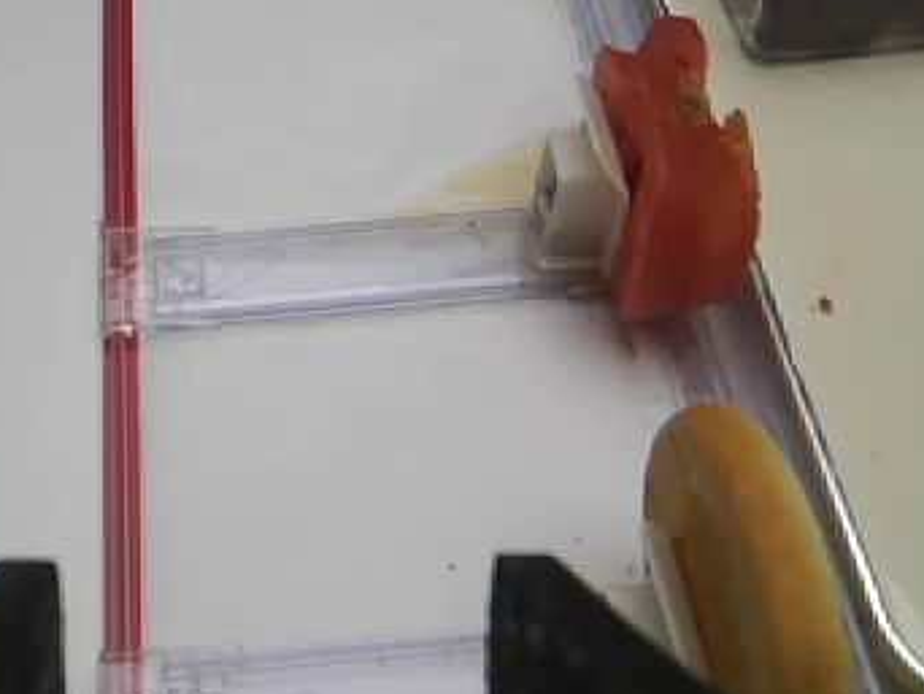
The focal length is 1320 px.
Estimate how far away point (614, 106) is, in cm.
37.7
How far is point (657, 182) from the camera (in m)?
0.351
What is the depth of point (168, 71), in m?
0.464
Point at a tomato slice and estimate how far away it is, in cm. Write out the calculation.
Position in the image: (687, 238)
Endpoints: (626, 170), (753, 161)
Size in pixels = sqrt((753 - 626)^2 + (170 - 161)^2) = 127 px
True size: about 3.3 cm
Distance = focal length * true size / size in pixels = 1320 * 3.3 / 127 = 34.3 cm
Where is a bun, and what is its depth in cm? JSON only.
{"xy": [725, 500], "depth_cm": 26.7}
